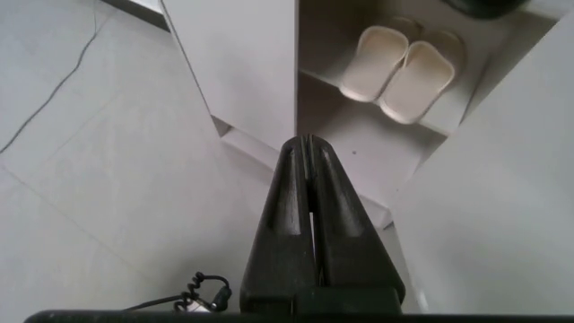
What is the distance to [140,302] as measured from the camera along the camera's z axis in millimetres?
743

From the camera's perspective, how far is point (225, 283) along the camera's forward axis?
2.382 feet

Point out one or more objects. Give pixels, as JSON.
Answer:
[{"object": "white slippers", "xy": [418, 82]}]
